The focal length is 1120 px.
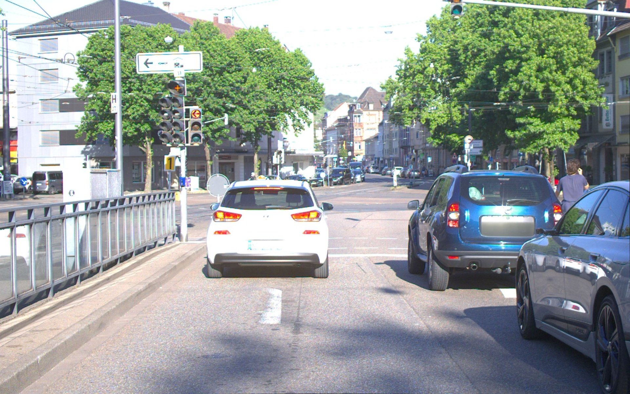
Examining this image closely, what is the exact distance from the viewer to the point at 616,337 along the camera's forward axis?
25.3 ft

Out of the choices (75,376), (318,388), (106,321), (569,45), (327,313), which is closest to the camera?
(318,388)

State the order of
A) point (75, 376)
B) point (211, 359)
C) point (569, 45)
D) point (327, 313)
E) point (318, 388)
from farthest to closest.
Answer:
1. point (569, 45)
2. point (327, 313)
3. point (211, 359)
4. point (75, 376)
5. point (318, 388)

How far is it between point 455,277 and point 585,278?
6316 mm

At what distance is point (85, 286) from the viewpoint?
13.1 meters

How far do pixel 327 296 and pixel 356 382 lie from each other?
592 cm

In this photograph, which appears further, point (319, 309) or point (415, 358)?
point (319, 309)

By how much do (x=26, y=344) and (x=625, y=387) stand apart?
4.89 m

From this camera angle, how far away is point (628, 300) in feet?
23.4

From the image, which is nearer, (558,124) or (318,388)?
(318,388)

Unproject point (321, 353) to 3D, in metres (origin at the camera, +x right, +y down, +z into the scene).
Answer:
(0.07, 1.37, 9.68)

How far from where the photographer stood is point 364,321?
11.8 metres

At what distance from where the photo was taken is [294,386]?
26.8 feet

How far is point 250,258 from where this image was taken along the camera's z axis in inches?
631

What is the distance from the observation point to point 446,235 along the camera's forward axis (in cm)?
1426

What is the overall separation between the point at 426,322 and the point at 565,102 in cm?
6364

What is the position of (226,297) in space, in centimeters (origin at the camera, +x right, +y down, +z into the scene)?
(-109, 131, 1419)

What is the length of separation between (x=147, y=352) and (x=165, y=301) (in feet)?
13.5

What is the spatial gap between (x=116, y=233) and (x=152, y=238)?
10.5 ft

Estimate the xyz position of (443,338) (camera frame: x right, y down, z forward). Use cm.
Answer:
(123, 136, 1058)

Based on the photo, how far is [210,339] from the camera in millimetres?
10696

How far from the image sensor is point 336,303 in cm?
1349

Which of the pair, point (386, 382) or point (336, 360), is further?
point (336, 360)
